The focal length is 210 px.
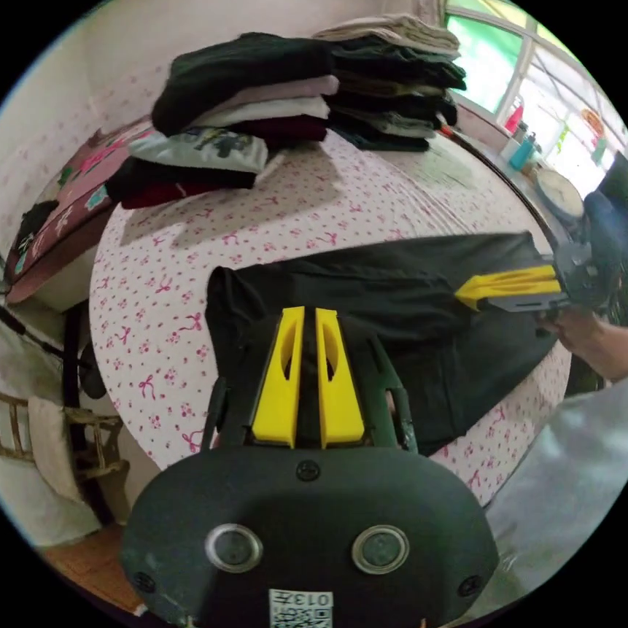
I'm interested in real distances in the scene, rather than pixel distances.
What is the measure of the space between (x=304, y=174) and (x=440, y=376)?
16.13 inches

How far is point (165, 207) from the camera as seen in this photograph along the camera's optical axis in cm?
29.6

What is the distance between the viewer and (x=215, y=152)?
23.8cm

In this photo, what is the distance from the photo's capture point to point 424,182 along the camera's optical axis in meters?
0.382

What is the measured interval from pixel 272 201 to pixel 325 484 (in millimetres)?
363

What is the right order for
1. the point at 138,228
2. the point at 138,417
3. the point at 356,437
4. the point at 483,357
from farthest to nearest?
1. the point at 138,228
2. the point at 483,357
3. the point at 138,417
4. the point at 356,437

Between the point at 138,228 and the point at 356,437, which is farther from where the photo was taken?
the point at 138,228

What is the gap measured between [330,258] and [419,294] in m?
0.129

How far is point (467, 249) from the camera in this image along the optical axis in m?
0.300

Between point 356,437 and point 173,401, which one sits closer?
point 356,437

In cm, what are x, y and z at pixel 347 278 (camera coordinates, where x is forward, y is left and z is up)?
(25.4, -4.2, 4.5)

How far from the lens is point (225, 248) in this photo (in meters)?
0.267

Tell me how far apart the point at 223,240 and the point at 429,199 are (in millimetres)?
408

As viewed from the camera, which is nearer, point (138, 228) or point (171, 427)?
point (171, 427)

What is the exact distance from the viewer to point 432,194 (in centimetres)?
36.6

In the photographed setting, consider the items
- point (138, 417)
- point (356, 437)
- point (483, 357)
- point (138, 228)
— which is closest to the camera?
point (356, 437)

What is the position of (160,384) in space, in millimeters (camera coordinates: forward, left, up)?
(191, 180, -84)

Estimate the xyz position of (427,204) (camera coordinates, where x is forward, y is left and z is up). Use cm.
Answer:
(34.7, -23.1, 22.1)

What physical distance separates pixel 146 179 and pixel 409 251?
44.0 cm

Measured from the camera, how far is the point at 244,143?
26.4cm

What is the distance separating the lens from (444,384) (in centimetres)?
20.6

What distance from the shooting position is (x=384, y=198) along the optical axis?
337 millimetres

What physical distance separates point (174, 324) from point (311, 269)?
187mm
